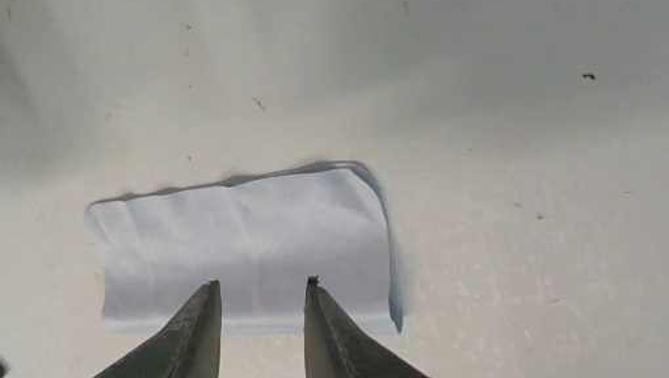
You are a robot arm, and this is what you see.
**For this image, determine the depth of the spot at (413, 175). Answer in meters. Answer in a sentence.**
Its depth is about 0.192 metres.

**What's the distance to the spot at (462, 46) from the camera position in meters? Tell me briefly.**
About 0.175 metres from the camera.

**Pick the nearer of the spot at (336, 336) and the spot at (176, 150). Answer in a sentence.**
The spot at (336, 336) is nearer.

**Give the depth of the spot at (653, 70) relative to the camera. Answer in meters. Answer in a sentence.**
It's about 0.162 metres away.

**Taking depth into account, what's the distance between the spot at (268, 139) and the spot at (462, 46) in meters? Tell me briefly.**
Estimated: 0.073 metres.

